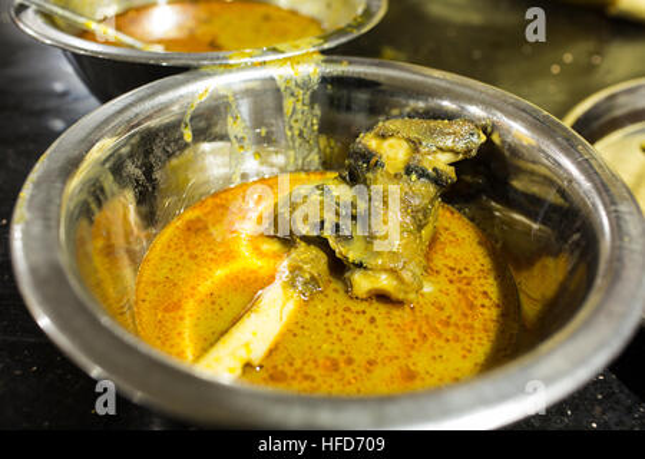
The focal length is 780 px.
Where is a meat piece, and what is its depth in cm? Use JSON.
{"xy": [394, 202], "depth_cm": 22.3}
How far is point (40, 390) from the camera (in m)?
0.208
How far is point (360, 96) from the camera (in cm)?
25.6
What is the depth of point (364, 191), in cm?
22.6
